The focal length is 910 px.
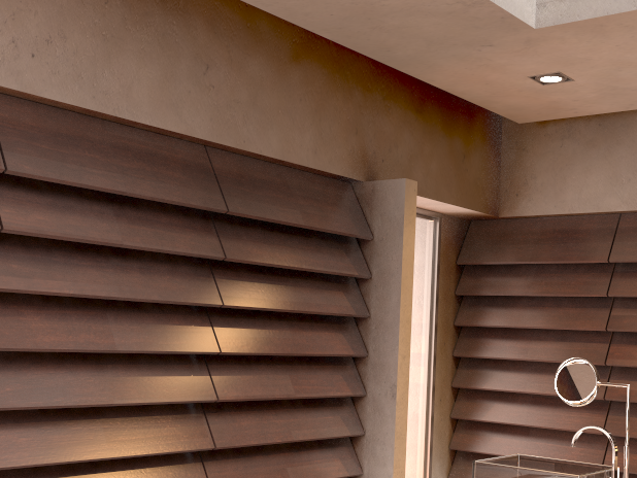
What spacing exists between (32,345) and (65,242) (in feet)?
1.34

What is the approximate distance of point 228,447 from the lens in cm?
368

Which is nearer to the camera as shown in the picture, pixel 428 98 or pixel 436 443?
pixel 428 98

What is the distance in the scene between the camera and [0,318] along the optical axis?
9.80 feet

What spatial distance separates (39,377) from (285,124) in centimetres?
162

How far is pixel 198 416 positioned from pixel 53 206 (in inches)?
40.9

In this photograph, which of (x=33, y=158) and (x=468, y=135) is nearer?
(x=33, y=158)

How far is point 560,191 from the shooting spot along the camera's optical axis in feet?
17.5

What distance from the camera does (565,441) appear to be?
16.7 ft

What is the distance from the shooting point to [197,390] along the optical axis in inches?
141

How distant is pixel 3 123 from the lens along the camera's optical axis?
308 cm

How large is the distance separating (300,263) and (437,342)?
1698mm

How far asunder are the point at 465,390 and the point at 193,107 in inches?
109

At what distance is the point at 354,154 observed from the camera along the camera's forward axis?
4.48m

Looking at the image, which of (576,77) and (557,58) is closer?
(557,58)

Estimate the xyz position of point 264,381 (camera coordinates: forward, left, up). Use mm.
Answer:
(3889, 231, -610)

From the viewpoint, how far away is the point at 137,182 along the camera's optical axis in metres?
3.40

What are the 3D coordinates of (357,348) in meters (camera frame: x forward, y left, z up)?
(4.35, -0.19, -0.53)

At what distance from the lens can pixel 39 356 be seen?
10.3ft

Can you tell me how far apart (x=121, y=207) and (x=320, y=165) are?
1.16 meters

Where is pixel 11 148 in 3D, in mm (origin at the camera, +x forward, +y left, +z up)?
(3035, 999, 292)

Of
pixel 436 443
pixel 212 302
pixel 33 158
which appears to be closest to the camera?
pixel 33 158

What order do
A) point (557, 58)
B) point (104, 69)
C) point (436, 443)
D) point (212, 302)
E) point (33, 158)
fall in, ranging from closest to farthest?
1. point (33, 158)
2. point (104, 69)
3. point (212, 302)
4. point (557, 58)
5. point (436, 443)
